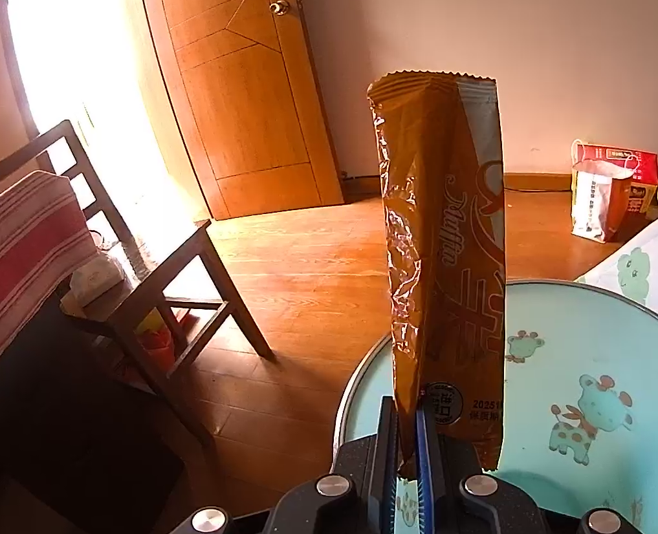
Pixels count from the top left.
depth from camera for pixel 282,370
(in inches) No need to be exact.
Maybe 44 in.
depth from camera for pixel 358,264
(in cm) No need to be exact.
144 cm from the camera.
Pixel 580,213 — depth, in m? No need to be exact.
About 1.20 m.
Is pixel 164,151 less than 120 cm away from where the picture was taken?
No.
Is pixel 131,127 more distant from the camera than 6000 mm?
No.
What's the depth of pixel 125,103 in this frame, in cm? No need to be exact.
Roughly 265 cm.
